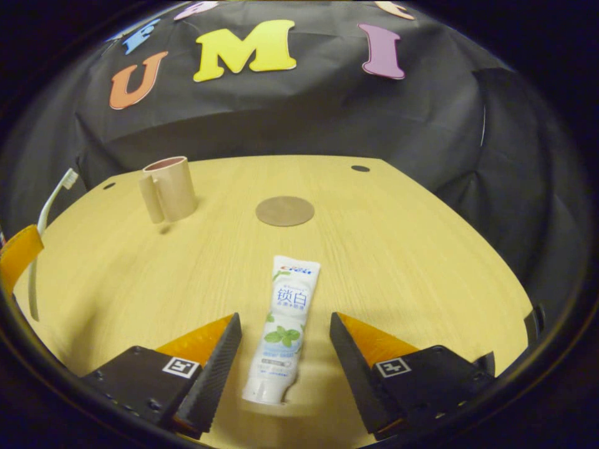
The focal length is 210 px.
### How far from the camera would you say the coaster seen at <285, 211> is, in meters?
0.29 m

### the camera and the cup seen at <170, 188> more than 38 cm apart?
no

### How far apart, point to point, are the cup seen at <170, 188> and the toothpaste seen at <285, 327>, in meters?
0.25 m

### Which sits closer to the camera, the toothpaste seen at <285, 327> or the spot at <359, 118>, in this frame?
the toothpaste seen at <285, 327>

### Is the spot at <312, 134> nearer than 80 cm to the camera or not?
yes

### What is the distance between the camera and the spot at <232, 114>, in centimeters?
55 cm

